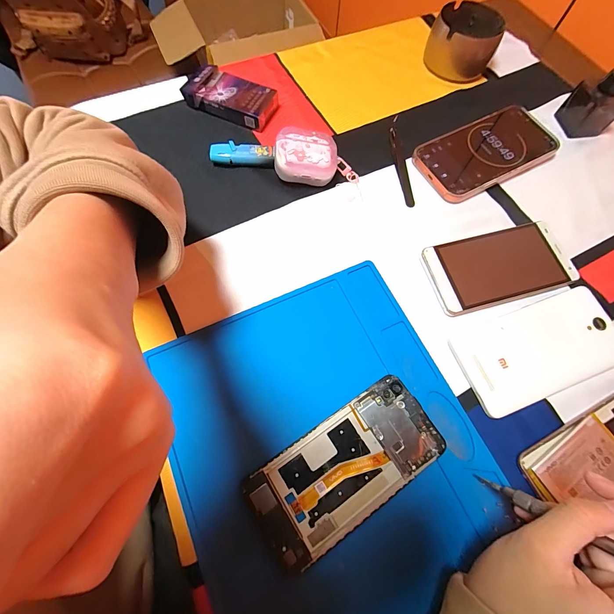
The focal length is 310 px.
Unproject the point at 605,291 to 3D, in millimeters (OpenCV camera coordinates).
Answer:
(294, -15, 302)

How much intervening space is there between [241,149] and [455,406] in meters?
0.333

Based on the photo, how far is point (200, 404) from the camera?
254mm

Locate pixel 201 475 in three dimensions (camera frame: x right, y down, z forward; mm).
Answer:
(-80, 128, 233)

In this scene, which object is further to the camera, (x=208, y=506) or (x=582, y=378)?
(x=582, y=378)

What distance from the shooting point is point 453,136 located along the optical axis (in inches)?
14.11

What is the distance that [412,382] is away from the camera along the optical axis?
0.264m

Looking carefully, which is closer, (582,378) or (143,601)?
(582,378)

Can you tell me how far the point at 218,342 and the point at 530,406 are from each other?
27.1 cm

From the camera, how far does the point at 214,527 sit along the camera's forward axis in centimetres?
21.8

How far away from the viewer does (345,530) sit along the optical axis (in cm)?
22.0

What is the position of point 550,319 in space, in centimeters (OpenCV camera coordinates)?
(22.4, 1.2, 28.2)

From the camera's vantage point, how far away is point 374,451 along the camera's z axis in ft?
0.783

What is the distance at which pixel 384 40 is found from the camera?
43.1 centimetres

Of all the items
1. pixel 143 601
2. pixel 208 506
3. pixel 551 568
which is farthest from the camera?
pixel 143 601

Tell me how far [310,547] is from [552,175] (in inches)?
18.02

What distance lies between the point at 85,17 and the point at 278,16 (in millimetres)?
494

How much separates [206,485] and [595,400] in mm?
329

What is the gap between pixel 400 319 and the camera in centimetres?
28.3

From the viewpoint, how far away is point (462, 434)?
0.248 m

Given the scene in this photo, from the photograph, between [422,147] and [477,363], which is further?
[422,147]

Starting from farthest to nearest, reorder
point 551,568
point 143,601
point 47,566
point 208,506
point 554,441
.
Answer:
point 143,601, point 554,441, point 208,506, point 551,568, point 47,566

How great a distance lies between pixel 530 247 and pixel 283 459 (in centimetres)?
30.7
